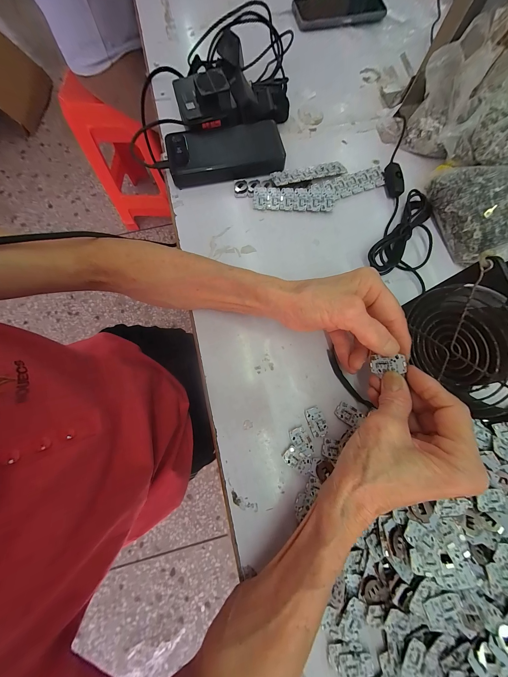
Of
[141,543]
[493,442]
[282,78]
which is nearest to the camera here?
[493,442]

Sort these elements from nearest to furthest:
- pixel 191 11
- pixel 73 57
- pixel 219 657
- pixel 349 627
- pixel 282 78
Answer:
1. pixel 219 657
2. pixel 349 627
3. pixel 282 78
4. pixel 191 11
5. pixel 73 57

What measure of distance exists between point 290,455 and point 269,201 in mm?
311

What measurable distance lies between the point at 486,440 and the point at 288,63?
1.960 ft

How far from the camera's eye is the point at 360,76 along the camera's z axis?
0.385m

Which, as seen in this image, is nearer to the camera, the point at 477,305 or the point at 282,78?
the point at 477,305

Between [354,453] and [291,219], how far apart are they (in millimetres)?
280

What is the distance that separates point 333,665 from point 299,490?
13.0 cm

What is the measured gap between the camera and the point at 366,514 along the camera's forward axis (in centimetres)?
15.1

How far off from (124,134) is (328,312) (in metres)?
1.102

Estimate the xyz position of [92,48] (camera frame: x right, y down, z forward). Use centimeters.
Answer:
(-44.2, -79.4, 61.0)

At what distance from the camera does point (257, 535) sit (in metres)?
0.213

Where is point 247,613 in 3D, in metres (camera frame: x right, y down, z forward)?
(-0.005, 0.210, 0.170)

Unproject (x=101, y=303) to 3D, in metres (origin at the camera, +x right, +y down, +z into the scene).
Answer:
(-0.769, -0.176, 1.129)

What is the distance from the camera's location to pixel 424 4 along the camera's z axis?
41.3cm

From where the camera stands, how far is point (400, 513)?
0.663 ft

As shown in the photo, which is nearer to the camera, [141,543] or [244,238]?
[244,238]

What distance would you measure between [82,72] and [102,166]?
30.7 centimetres

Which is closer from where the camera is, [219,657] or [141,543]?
[219,657]

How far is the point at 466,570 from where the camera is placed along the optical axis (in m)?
0.188

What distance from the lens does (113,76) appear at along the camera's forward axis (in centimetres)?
65.4

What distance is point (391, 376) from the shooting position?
19.0 centimetres

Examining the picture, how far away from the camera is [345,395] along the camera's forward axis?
0.791 ft
